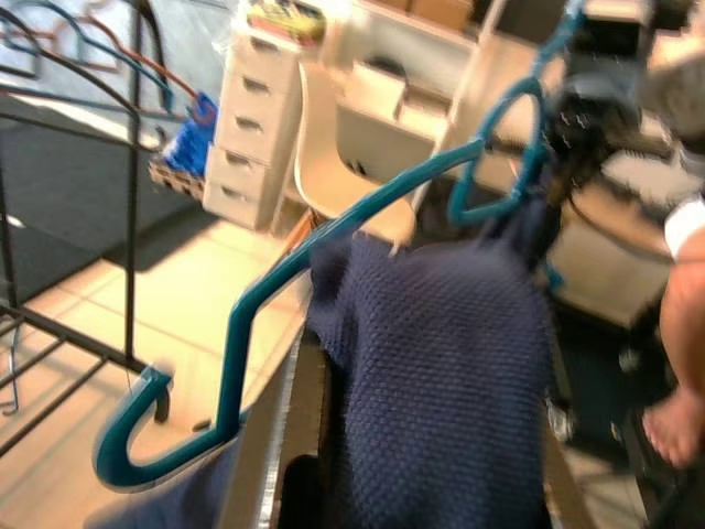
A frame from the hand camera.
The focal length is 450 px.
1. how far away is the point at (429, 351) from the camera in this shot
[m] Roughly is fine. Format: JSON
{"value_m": 0.07}
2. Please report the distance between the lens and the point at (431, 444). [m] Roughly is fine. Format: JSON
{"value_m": 0.06}
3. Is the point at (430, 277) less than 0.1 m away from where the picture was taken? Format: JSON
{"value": true}
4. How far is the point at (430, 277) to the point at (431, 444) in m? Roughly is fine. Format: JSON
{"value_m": 0.03}
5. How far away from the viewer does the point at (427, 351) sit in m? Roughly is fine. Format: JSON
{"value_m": 0.07}
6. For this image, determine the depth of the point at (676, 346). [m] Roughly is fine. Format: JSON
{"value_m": 0.89}
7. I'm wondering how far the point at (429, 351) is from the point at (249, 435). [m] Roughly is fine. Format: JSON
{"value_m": 0.03}
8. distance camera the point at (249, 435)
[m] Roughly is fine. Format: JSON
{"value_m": 0.07}
